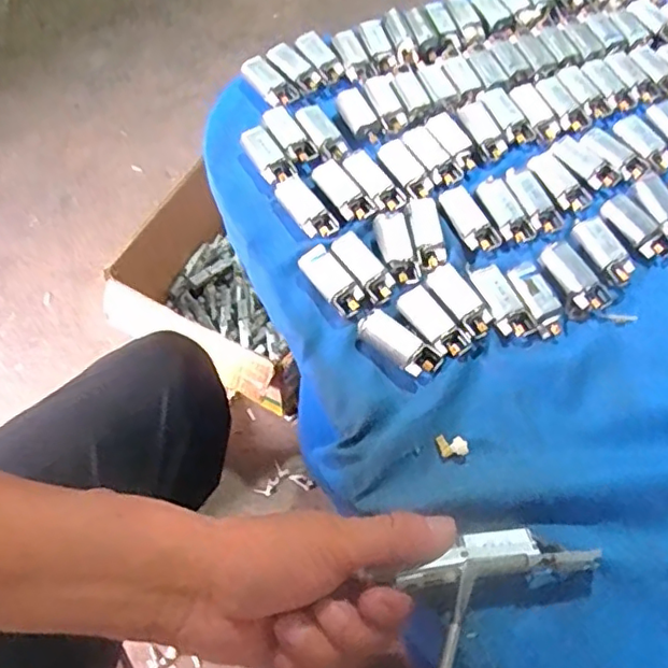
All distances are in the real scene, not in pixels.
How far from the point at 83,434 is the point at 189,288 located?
0.60 m

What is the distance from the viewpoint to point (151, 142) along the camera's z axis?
50.91 inches

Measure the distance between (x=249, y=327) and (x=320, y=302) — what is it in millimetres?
664

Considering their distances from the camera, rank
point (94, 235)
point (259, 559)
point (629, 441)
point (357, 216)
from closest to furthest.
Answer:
point (259, 559) → point (629, 441) → point (357, 216) → point (94, 235)

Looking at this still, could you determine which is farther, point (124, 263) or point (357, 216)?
point (124, 263)

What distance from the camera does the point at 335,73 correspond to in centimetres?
44.6

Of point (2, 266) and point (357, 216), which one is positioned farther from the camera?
point (2, 266)

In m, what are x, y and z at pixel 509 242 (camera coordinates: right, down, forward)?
(0.108, -0.057, 0.390)

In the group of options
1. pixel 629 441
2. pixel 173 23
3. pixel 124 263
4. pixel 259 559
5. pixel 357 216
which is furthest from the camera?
pixel 173 23

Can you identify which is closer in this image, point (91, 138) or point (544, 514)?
point (544, 514)

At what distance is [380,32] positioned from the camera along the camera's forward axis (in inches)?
18.00

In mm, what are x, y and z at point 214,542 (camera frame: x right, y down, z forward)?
(-51, 90, 272)

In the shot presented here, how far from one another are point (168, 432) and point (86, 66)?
1.14 m

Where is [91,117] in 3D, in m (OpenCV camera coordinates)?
(-0.504, -0.450, 1.312)

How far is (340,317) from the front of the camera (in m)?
0.37

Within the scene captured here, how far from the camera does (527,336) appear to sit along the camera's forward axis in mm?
362

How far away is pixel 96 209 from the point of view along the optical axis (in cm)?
119.9

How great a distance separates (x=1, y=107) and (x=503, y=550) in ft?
4.70

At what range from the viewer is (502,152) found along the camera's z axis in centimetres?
42.2

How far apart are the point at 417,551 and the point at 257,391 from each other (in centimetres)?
58.6

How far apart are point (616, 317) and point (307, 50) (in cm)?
27.8

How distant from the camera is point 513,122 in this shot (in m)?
0.42

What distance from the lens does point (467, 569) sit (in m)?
0.29
